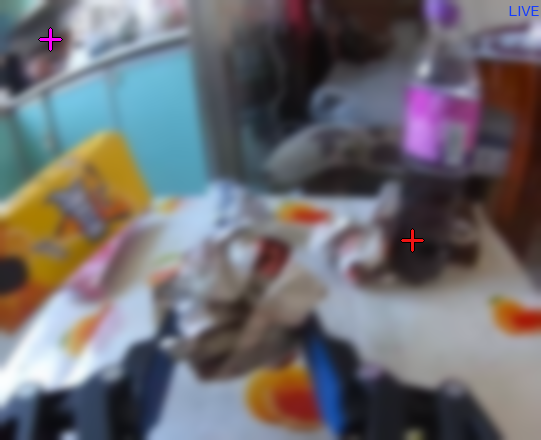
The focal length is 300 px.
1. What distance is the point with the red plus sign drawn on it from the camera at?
25.3 cm
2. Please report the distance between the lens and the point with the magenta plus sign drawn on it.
130.5 cm
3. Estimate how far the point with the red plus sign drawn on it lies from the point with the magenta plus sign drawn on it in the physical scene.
224.8 cm
